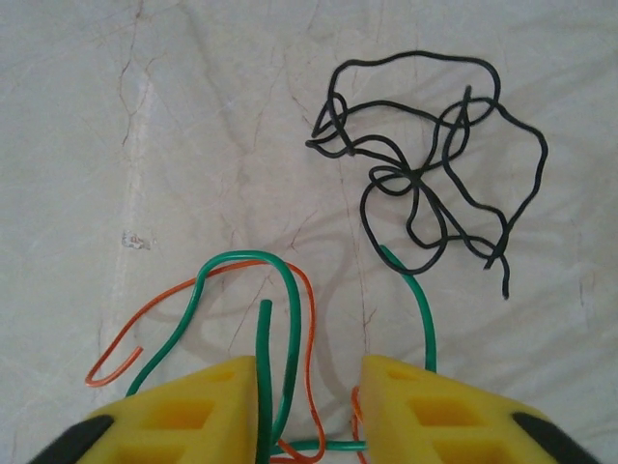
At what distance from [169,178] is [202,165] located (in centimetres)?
1.3

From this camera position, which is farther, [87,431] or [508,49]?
[508,49]

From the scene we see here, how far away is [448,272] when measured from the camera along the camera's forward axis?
13.9cm

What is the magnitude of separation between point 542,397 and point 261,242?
116mm

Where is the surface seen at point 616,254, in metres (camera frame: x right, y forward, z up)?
(0.114, 0.138, -0.008)

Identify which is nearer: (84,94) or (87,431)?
(87,431)

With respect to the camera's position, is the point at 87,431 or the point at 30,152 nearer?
the point at 87,431

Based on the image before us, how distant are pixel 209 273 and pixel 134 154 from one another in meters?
0.054

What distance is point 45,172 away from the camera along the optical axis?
14.5cm

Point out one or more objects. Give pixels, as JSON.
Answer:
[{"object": "green wire", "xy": [232, 256]}, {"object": "black knot", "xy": [425, 184]}]

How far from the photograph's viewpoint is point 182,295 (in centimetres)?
14.1

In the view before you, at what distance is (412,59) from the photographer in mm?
144

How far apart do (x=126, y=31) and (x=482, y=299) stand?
170 millimetres

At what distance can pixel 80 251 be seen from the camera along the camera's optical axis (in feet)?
0.469

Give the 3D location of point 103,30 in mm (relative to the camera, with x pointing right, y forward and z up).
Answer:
(-79, 148, 80)

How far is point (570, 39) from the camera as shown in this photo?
143 mm

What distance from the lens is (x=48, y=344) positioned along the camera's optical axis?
5.56 inches

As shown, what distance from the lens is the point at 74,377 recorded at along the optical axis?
5.53 inches
